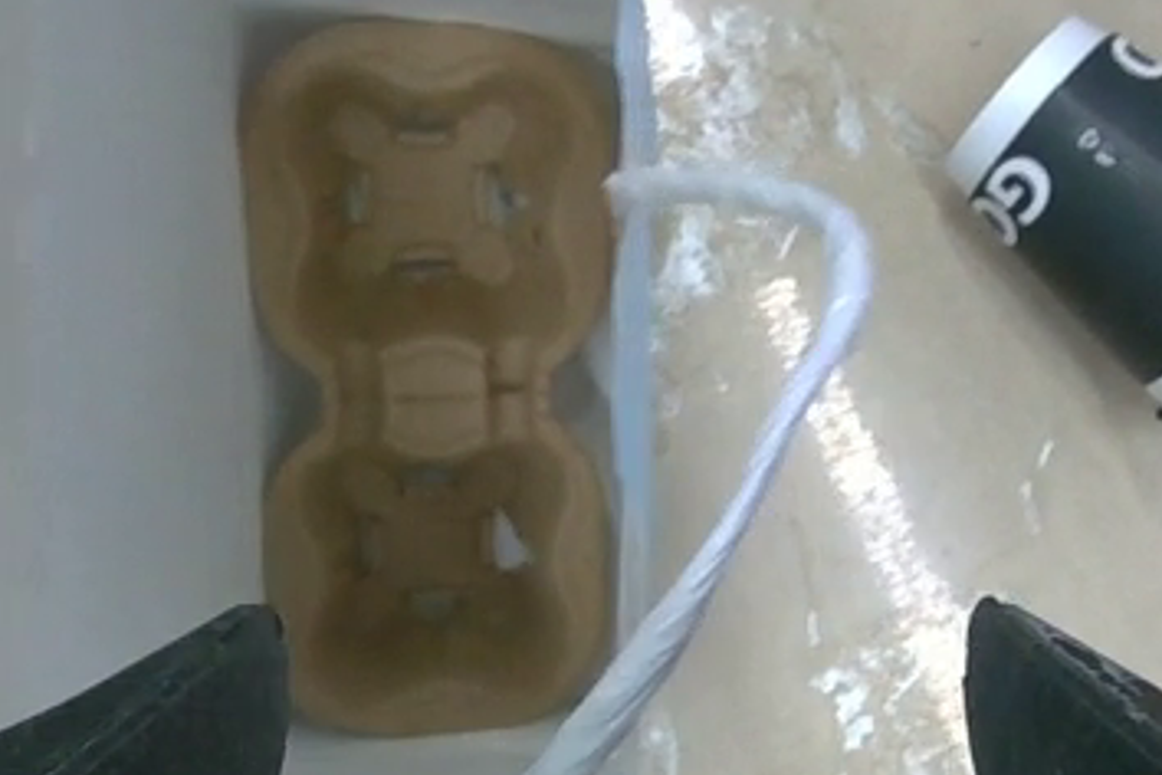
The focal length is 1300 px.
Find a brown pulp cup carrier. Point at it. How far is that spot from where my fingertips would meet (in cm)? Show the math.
Where the fingertips would meet: at (624, 632), depth ≈ 14.9 cm
Brown pulp cup carrier: at (431, 162), depth ≈ 41.5 cm
Ahead = object depth - fingertip depth = 41.5 - 14.9 = 26.6 cm
Right of the fingertips ≈ -6.5 cm
Down from the fingertips ≈ -11.9 cm
Straight-line distance = √(ahead² + right² + down²) = √(26.6² + (-6.5)² + (-11.9)²) = 29.9 cm
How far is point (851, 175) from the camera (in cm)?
44.0
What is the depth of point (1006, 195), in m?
0.388
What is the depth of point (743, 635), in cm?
44.8
